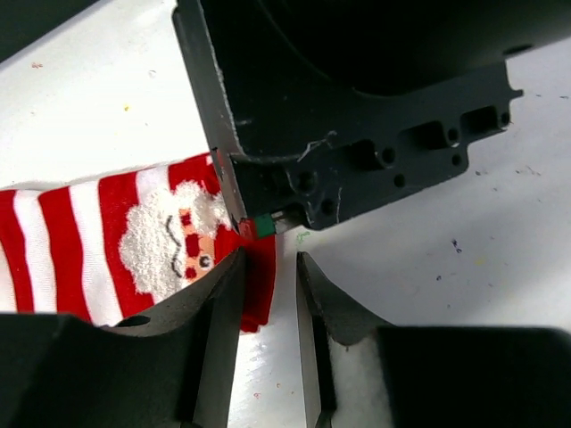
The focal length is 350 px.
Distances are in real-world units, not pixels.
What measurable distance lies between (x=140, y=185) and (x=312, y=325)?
4.78 inches

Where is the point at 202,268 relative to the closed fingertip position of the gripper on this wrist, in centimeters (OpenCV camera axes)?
(-3.2, 0.7, 1.2)

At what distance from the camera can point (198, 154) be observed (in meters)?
0.168

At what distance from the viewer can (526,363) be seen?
31 millimetres

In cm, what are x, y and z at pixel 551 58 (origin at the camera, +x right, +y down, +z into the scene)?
(11.5, -6.8, 14.8)

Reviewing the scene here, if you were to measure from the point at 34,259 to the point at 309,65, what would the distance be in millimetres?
183

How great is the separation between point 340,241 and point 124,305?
10.6 centimetres

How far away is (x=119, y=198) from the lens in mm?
163

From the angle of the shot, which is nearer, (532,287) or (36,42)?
(532,287)

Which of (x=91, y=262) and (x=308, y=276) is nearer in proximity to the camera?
(x=308, y=276)

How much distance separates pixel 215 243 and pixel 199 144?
0.162 ft

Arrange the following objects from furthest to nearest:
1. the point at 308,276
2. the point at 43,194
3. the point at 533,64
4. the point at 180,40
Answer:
the point at 43,194
the point at 533,64
the point at 308,276
the point at 180,40

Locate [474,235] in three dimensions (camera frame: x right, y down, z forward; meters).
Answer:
(0.084, 0.009, 0.154)

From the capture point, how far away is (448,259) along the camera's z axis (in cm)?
15.5

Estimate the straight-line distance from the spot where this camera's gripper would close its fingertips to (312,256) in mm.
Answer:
24

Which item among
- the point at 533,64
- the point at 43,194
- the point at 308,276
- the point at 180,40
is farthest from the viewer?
the point at 43,194

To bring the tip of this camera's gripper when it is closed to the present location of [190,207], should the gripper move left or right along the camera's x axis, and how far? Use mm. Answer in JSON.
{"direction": "left", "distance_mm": 37}

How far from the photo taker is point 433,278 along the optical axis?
15.6 centimetres

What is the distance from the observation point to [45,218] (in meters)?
0.173

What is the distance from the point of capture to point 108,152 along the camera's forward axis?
0.176 meters

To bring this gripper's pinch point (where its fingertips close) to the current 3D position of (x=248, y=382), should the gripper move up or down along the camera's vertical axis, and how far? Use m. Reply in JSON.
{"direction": "down", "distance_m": 0.063}

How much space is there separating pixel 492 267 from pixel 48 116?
229 mm

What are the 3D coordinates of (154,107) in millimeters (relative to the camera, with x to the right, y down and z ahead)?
(-64, -54, 173)

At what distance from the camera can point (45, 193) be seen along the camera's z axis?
172 mm

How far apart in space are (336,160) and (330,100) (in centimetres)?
1.2

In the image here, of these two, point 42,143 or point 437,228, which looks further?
point 42,143

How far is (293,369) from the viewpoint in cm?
16.5
